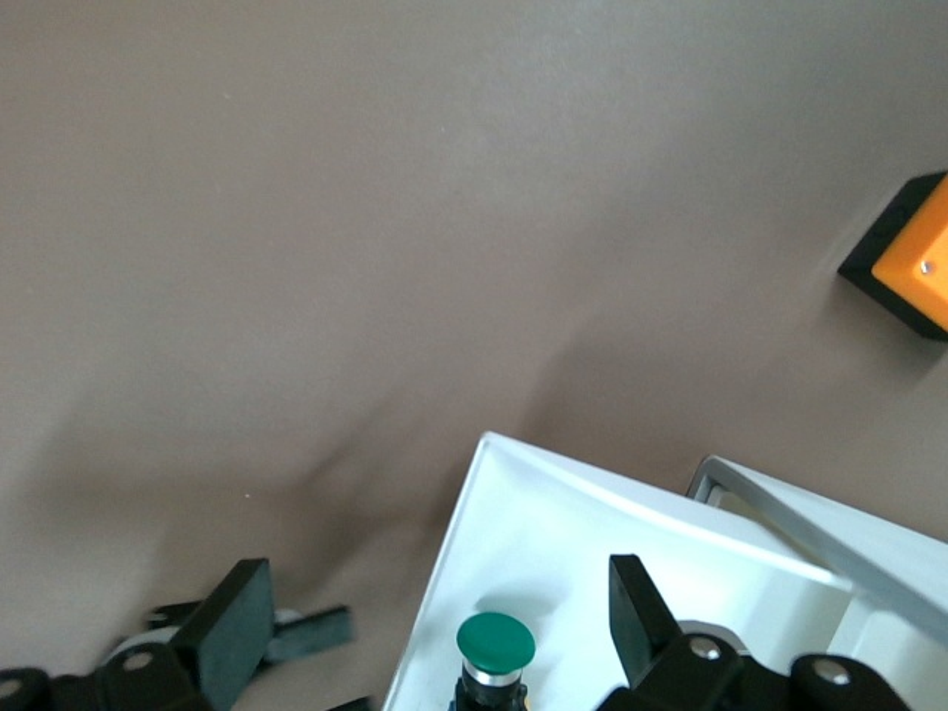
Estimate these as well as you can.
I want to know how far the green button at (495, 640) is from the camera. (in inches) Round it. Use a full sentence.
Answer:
The green button at (495, 640) appears at a camera distance of 11 inches.
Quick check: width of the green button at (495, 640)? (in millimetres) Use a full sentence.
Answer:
The estimated width of the green button at (495, 640) is 33 millimetres.
